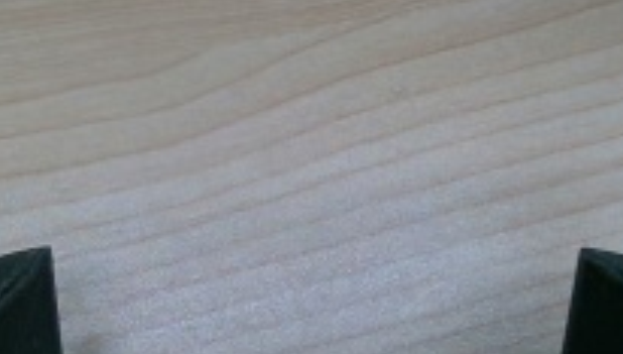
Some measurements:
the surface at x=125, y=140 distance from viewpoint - 15 centimeters
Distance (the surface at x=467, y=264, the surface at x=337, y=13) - 8 centimeters
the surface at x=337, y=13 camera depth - 18 centimeters
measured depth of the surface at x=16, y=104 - 15 centimeters
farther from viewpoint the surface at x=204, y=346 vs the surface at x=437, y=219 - The surface at x=437, y=219
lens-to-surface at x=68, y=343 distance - 12 centimeters
